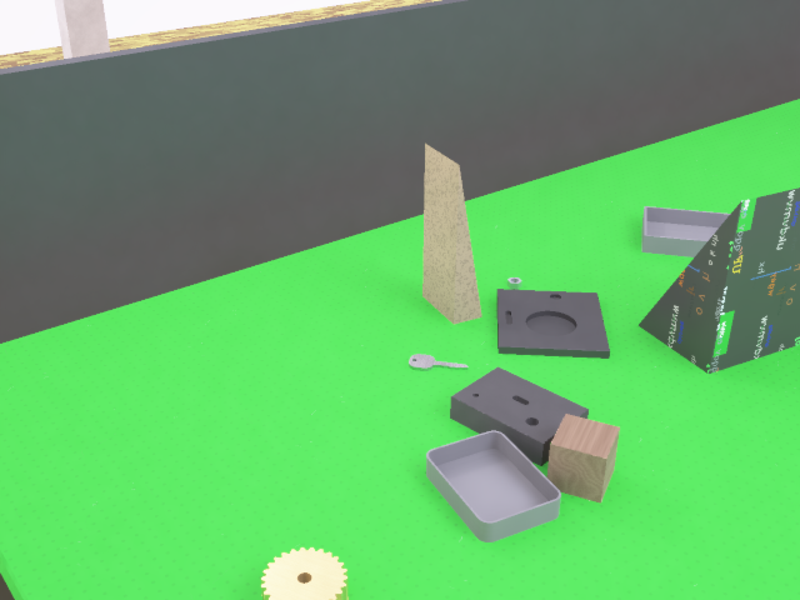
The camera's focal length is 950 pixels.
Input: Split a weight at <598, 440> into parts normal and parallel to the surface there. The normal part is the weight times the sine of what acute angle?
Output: 90°
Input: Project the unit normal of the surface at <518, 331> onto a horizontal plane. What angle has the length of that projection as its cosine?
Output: 89°
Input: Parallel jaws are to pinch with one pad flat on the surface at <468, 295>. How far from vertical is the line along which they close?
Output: 90°
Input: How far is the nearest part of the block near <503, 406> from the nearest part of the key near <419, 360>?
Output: 3 cm
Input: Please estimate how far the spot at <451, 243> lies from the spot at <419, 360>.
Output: 11 cm
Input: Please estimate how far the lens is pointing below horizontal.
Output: 29°
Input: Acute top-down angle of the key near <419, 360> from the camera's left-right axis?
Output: 12°
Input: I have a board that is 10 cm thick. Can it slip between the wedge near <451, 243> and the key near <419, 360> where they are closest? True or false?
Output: false
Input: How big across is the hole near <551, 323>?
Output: 5 cm
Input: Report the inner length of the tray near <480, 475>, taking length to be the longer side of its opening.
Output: 8 cm
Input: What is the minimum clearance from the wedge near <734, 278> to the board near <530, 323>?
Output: 3 cm
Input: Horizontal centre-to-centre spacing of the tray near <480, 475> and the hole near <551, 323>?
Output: 24 cm
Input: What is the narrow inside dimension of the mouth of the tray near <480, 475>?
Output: 6 cm
